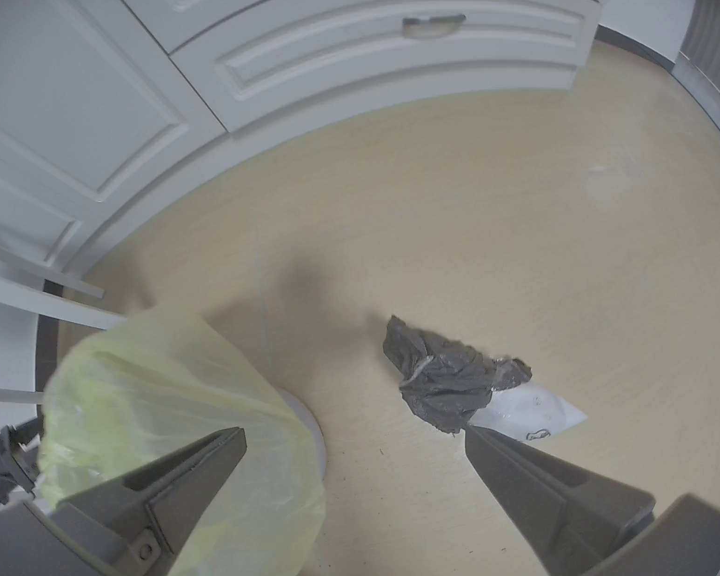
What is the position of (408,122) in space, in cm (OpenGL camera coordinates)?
(9.3, 31.7, -41.2)

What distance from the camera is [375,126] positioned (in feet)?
1.380

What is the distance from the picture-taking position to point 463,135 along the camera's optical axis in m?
0.382

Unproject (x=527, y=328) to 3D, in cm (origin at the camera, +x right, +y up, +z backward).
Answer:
(21.8, -4.8, -27.4)

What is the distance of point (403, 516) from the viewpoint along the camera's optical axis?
0.224 metres

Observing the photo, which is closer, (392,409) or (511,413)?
(511,413)

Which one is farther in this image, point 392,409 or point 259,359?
point 259,359

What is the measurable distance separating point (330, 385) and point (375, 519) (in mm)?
193

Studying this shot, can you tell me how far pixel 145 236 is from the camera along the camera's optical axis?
0.473 m

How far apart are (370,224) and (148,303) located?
0.483 meters

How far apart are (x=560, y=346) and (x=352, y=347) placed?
0.278m

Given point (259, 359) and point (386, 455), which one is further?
point (259, 359)

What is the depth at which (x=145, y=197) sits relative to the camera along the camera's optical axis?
0.428 meters

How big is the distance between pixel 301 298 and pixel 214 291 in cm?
17.0

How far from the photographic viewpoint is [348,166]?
40.0cm

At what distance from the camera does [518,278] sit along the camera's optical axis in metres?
0.295

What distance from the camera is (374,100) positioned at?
0.412 meters

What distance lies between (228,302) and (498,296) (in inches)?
15.86

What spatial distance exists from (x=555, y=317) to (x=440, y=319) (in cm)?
16.1

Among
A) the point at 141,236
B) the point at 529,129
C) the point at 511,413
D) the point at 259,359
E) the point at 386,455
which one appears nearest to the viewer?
the point at 511,413

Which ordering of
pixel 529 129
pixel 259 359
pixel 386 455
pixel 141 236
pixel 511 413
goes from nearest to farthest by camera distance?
pixel 511 413 < pixel 386 455 < pixel 259 359 < pixel 529 129 < pixel 141 236

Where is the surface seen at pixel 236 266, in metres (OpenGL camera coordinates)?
(-0.207, 0.040, -0.380)

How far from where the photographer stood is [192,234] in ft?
1.411
